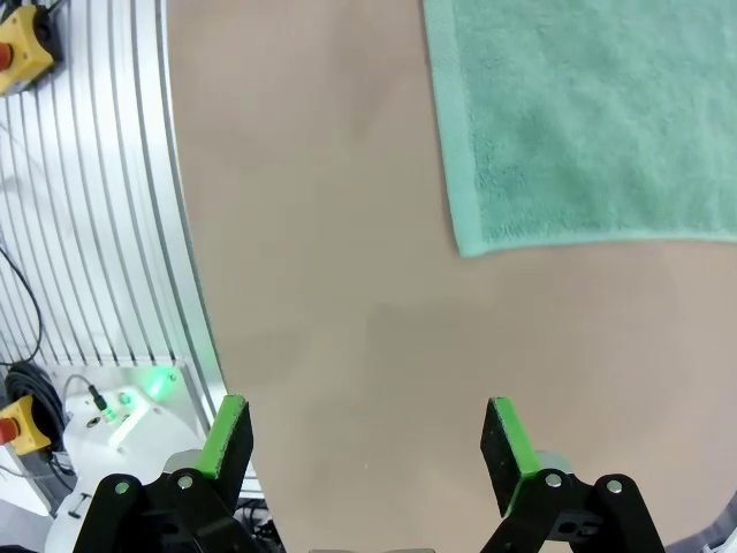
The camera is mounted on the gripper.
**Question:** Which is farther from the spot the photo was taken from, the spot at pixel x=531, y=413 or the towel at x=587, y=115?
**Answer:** the spot at pixel x=531, y=413

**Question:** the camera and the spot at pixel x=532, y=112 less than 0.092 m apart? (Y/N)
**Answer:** N

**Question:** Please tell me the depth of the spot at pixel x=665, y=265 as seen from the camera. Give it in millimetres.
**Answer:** roughly 242 mm

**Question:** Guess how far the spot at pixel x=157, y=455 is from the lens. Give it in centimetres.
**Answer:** roughly 41.0 cm

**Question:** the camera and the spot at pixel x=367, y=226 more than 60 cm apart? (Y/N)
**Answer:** N

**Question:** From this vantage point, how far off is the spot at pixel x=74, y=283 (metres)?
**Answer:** roughly 0.415 m

